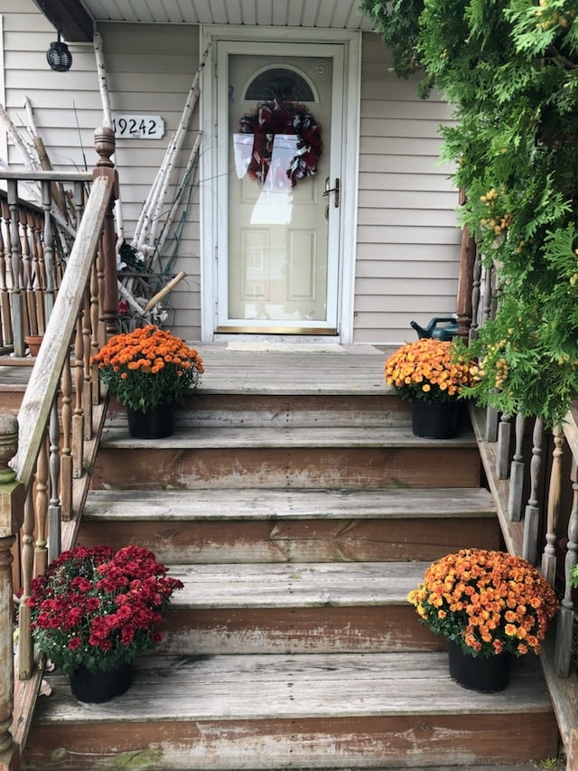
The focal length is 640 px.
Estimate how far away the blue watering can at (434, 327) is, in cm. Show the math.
Opposite edges: (410, 326), (458, 324)
True size ≈ 24.4 cm
Apparent size = √((458 − 410)² + (326 − 324)²) = 48 px
Distance = focal length × true size / apparent size = 640 × 24.4 / 48 = 325.3 cm
